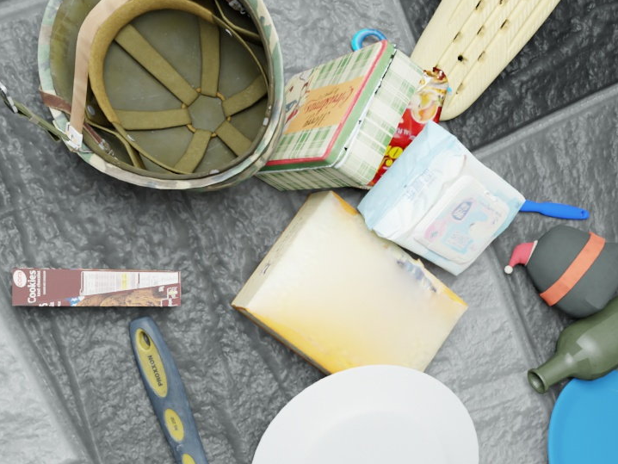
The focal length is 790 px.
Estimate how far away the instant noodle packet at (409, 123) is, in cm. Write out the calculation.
Opposite edges: (434, 67), (375, 183)
True span ≈ 13.0 cm
Span in the image = √((434 − 375)² + (183 − 67)²) = 130 px
Depth = focal length × true span / span in the image = 790 × 13.0 / 130 = 79.0 cm
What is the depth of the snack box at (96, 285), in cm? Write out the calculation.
Opposite edges: (11, 287), (181, 288)
True span ≈ 15.4 cm
Span in the image = √((181 − 11)² + (288 − 287)²) = 170 px
Depth = focal length × true span / span in the image = 790 × 15.4 / 170 = 71.6 cm
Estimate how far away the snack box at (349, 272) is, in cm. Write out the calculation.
Opposite edges: (274, 243), (432, 359)
True span ≈ 19.8 cm
Span in the image = √((432 − 274)² + (359 − 243)²) = 196 px
Depth = focal length × true span / span in the image = 790 × 19.8 / 196 = 79.8 cm
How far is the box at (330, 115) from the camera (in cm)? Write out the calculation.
Opposite edges: (378, 41), (305, 190)
True span ≈ 14.9 cm
Span in the image = √((378 − 305)² + (190 − 41)²) = 166 px
Depth = focal length × true span / span in the image = 790 × 14.9 / 166 = 70.9 cm
